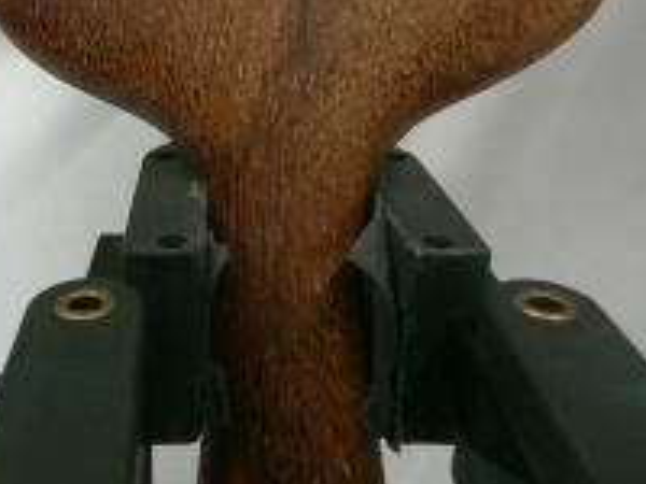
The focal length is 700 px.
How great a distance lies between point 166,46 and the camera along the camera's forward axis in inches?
3.59

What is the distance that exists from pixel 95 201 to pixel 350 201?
14.8 cm

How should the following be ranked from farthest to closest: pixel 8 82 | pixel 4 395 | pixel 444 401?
1. pixel 8 82
2. pixel 444 401
3. pixel 4 395

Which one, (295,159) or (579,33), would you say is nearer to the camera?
(295,159)

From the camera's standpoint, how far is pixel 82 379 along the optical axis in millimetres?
63

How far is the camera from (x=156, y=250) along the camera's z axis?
0.078 metres

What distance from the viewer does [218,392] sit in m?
0.087

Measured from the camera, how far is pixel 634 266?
20.2 cm

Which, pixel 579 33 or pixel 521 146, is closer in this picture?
pixel 521 146

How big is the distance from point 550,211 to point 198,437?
15.7 centimetres

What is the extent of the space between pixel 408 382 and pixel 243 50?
1.86 inches

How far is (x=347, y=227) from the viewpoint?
9.3 centimetres

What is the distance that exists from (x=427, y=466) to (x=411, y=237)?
0.101 metres

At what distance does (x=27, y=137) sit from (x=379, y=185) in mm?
183

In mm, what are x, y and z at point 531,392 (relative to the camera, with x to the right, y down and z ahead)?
(18, 14, 67)

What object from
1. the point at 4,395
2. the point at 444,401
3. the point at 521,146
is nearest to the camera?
the point at 4,395

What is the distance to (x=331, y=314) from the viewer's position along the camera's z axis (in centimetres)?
9.0

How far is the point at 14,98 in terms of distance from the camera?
0.825 feet

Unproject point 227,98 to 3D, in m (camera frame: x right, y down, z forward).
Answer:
(-0.013, -0.019, 0.093)

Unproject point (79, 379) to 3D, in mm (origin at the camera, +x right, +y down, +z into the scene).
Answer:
(-23, 13, 63)

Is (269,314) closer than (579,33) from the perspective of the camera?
Yes

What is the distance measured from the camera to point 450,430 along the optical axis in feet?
0.289

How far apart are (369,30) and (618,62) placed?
18.8 cm
